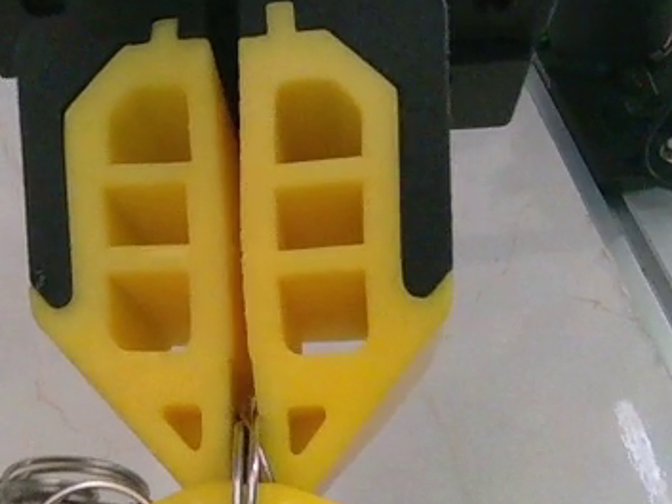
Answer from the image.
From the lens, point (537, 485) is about 29.1 centimetres away.
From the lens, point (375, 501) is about 29.1 centimetres away.
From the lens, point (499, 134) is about 41.1 centimetres away.
